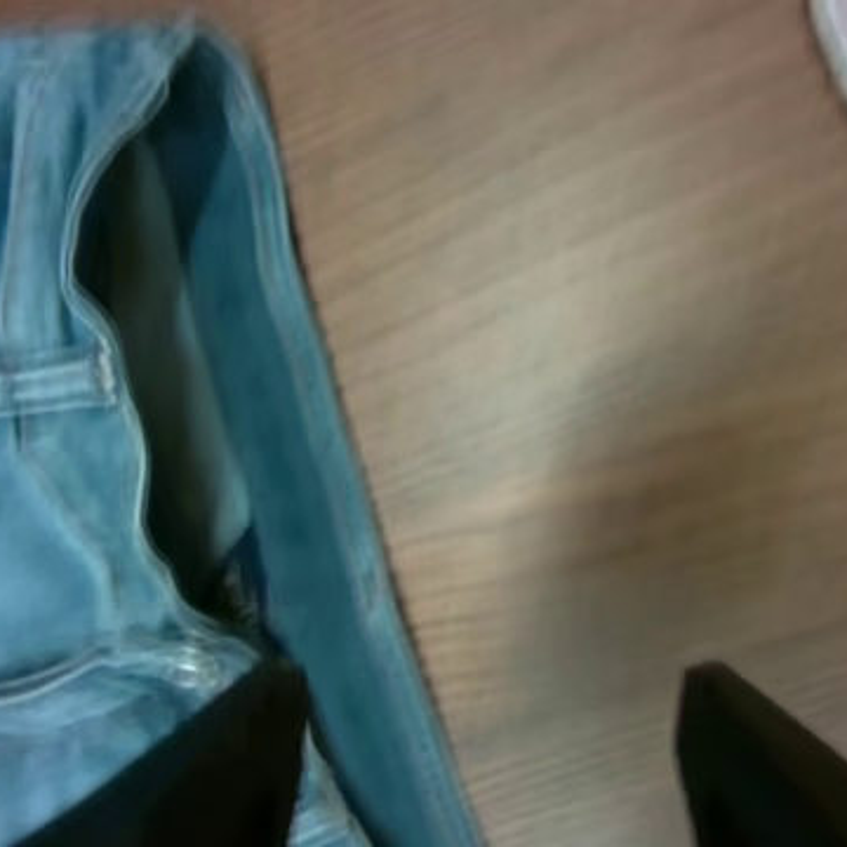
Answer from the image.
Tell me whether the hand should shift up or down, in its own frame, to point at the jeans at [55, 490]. Move down.
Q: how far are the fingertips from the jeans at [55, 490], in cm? Around 20.8 cm to the jeans.
